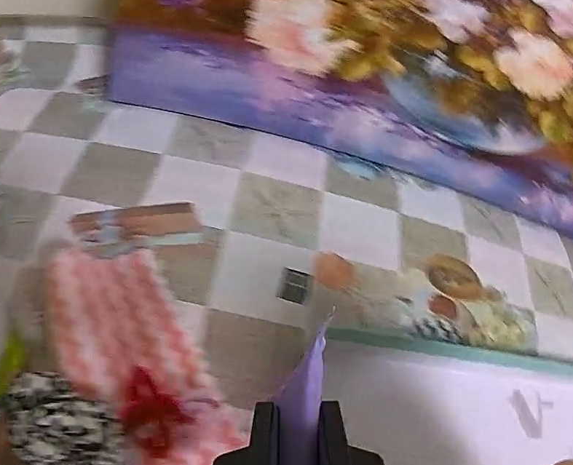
whether the red bow seen at (x=151, y=408) is farther from the viewer than the leopard-print scrunchie seen at (x=60, y=441)
1: Yes
2: No

1

Need depth of the flower painting seen at (x=424, y=4) from the camera.
1: 16.6 centimeters
2: 31.4 centimeters

2

Find the depth of the teal-rimmed white tray seen at (x=468, y=361).
1: 13.8 centimeters
2: 28.0 centimeters

2

Tell me whether the spot at pixel (x=293, y=19) is closer to the camera than the pink zigzag cloth seen at (x=126, y=310).
1: Yes
2: No

2

Who is nearer to the camera, the spot at pixel (x=255, y=152) or the spot at pixel (x=24, y=210)?
1: the spot at pixel (x=255, y=152)
2: the spot at pixel (x=24, y=210)

2

